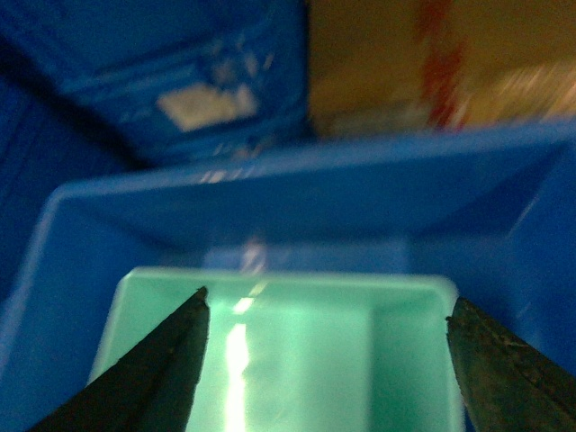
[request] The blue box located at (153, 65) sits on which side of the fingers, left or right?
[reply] Aligning the TCP with the blue box located at (153, 65) requires a shift to the left.
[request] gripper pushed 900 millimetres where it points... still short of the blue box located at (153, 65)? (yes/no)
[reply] No.
